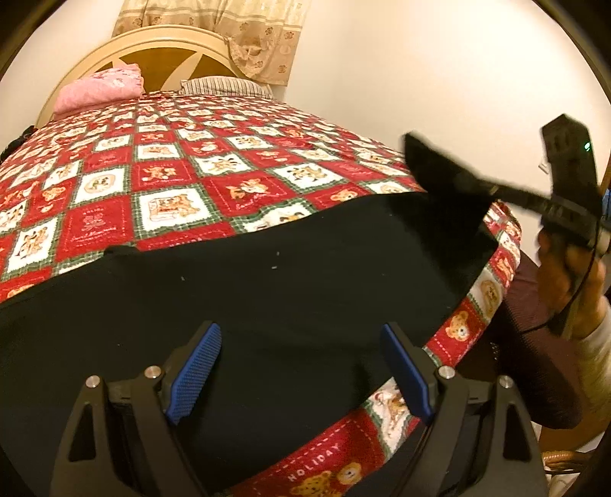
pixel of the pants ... <266, 305>
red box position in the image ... red box not visible
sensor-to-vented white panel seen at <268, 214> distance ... vented white panel not visible
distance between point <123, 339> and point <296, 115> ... 1069mm
